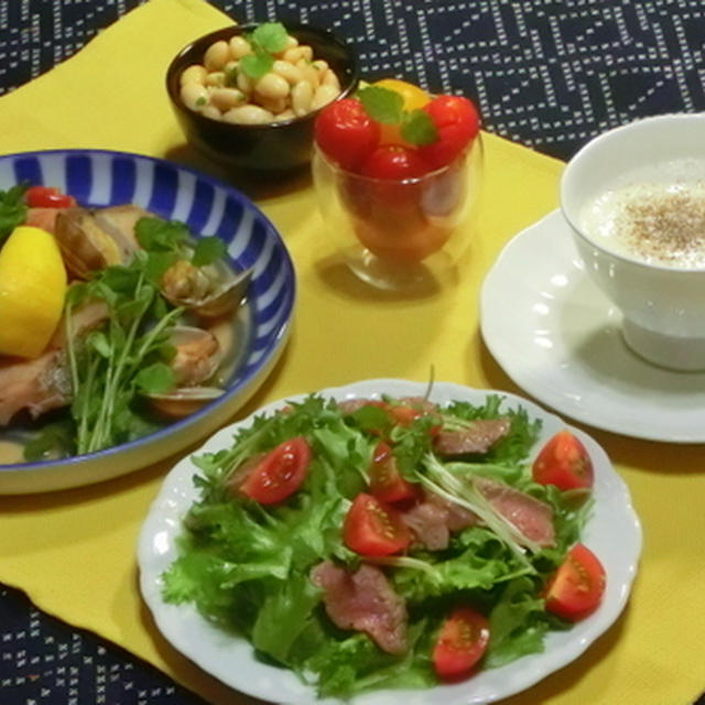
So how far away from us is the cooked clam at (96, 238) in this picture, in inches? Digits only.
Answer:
37.9
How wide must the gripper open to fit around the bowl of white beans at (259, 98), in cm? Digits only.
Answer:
9.8
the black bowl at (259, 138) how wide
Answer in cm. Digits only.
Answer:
9.7
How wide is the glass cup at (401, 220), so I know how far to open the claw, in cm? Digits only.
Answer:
7.3
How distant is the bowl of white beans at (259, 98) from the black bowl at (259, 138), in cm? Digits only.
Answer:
2.5
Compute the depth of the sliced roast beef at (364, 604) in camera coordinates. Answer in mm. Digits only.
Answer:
796
